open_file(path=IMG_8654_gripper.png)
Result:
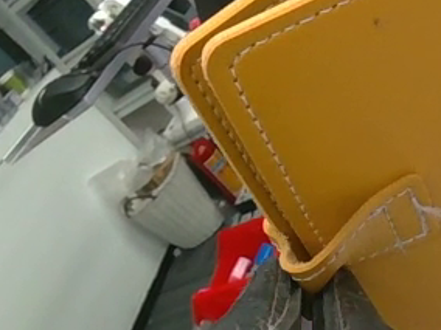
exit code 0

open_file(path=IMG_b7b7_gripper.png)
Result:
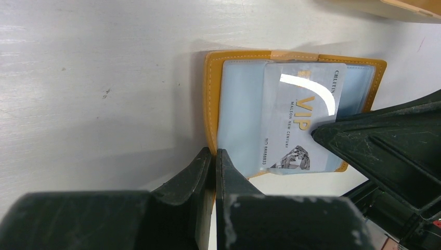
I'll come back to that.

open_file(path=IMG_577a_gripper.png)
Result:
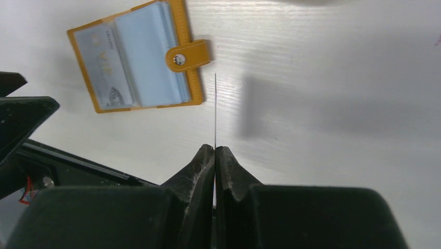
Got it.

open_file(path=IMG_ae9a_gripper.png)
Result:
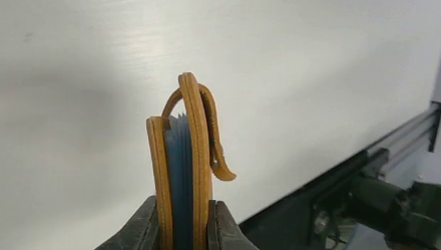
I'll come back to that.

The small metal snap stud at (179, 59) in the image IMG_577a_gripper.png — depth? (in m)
0.20
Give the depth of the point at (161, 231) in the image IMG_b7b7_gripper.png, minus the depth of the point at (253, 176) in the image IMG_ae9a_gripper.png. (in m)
-0.36
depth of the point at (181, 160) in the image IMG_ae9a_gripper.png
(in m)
0.12
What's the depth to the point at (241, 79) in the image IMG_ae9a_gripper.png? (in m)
0.35
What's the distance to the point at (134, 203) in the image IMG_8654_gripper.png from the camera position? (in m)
3.00
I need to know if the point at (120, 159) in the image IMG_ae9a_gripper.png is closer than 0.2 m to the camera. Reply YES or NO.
NO
